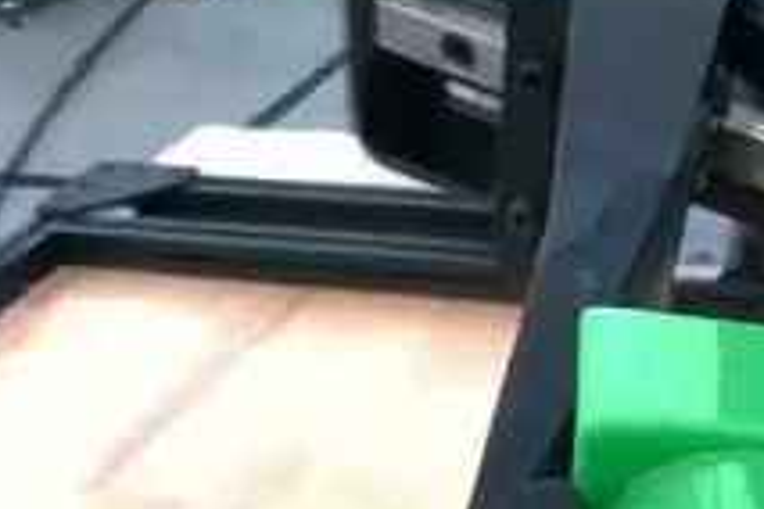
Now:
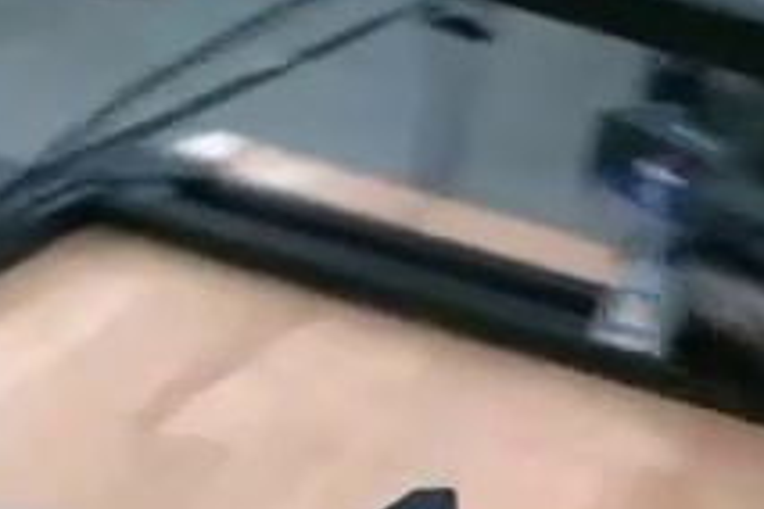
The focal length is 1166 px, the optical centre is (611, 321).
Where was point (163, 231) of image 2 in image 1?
[135, 255]
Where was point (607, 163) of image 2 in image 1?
hidden
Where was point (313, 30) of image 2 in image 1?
out of view
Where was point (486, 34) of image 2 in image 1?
out of view
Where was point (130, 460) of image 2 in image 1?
out of view
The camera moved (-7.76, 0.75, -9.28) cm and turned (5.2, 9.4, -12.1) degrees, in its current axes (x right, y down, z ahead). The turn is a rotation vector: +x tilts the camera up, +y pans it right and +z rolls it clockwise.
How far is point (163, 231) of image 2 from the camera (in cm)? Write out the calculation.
In image 1: (135, 255)
Lens distortion: small
Corrected for the turn = (135, 255) rotated by (-5.2, -9.4, 12.1) degrees = (-86, 232)
Disparity in x = -86 - 163 = -249 px
Pixels from centre = -86 - 611 = -697 px
Depth = (focal length * move right - pixels from centre * move ahead) / disparity = (1166 * (-7.76) - (-697) * (-9.28)) / (-249) = (-9048.16 - 6468.16) / (-249) = -15516.32 / (-249) = 62.3 cm
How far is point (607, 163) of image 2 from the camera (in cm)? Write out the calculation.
In image 1: hidden, so can't triangulate
Depth: about 354.1 cm
